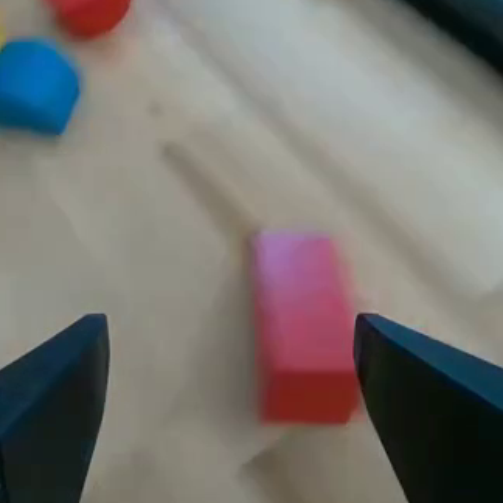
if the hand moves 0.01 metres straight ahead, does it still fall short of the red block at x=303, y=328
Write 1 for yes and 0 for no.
1

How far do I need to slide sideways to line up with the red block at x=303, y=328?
right: 0.022 metres

